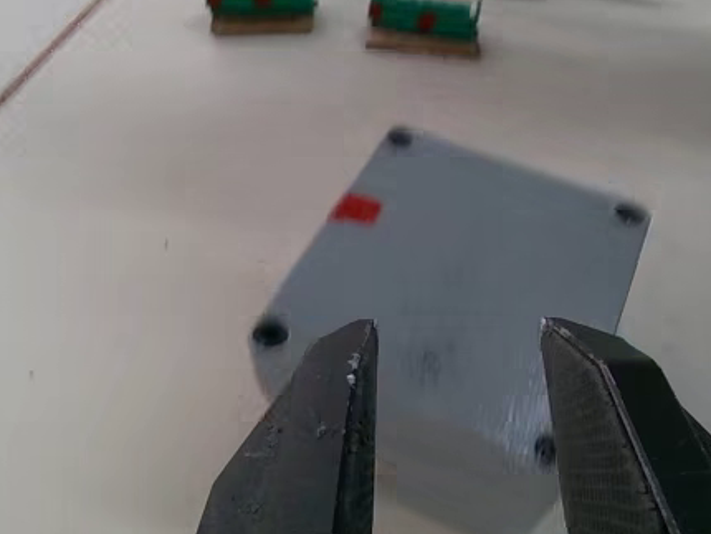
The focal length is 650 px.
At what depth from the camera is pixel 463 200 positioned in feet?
0.52

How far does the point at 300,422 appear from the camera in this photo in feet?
0.23

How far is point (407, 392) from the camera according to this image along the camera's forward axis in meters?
0.13

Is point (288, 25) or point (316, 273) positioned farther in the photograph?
point (288, 25)

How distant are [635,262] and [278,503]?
115mm

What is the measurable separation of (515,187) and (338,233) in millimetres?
46

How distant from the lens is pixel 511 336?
0.440 ft

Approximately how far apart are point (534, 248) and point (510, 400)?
1.61 inches

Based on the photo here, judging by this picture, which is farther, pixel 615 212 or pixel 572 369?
pixel 615 212

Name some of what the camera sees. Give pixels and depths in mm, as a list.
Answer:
- lid (470, 248): 150 mm

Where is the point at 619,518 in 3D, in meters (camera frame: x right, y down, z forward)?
(0.028, 0.026, 0.065)

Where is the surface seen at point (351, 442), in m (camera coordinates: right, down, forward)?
(0.000, 0.018, 0.067)

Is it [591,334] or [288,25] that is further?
[288,25]

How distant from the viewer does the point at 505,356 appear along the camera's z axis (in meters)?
0.13

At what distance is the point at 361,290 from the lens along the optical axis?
14.4 centimetres

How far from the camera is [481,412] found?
0.12 meters

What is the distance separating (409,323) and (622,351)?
62 millimetres

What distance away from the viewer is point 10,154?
254 mm
